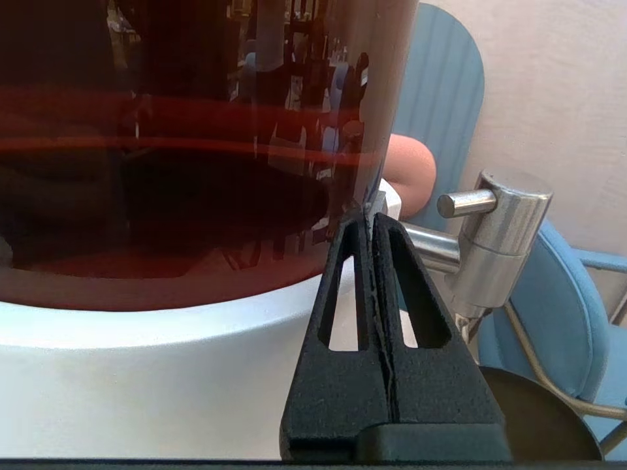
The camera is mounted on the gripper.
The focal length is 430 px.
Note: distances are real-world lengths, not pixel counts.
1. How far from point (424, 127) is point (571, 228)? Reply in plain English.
Measured point to point, point (571, 228) and point (424, 127) are 0.485 metres apart.
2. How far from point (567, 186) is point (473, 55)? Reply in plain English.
Measured point to point, point (473, 55) and point (567, 186) are 0.416 metres apart.
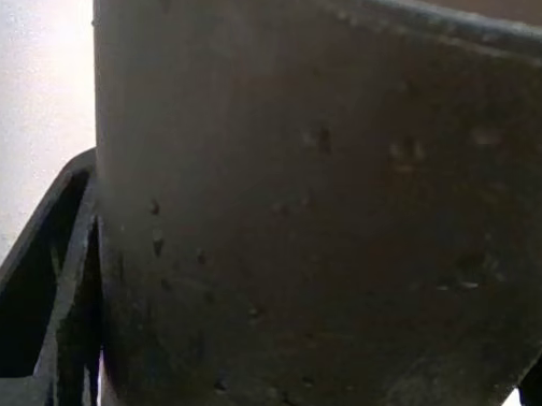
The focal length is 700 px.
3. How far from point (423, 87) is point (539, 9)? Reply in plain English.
Measured point to point, point (539, 9) and point (423, 87) are 0.064 metres apart.
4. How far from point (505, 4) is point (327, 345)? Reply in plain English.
Measured point to point, point (327, 345) and point (505, 4) are 0.065 metres apart.
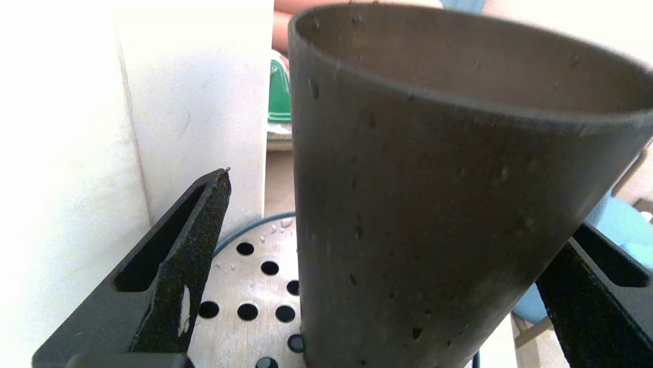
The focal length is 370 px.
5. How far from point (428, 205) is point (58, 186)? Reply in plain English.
Measured point to point, point (58, 186) and point (428, 205) are 0.080 metres apart.
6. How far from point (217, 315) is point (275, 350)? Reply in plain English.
Measured point to point, point (275, 350) and point (217, 315) are 0.028 metres apart.
